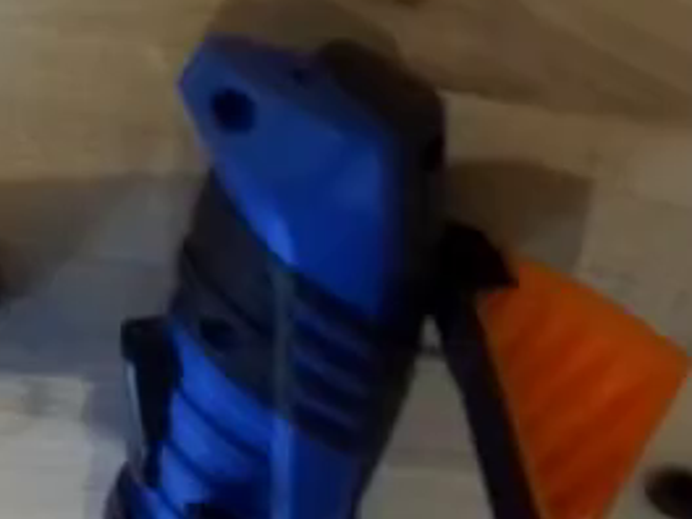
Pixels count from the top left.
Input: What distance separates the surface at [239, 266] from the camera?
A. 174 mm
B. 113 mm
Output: A. 174 mm
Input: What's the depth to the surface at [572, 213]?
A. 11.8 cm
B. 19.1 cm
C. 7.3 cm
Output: B. 19.1 cm
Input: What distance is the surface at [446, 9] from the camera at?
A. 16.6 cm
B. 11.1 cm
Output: A. 16.6 cm
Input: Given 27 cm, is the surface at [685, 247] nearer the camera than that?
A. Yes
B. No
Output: A. Yes
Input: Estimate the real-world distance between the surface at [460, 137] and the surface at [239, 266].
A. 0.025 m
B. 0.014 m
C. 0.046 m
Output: C. 0.046 m
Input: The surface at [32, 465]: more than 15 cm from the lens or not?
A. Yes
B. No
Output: A. Yes
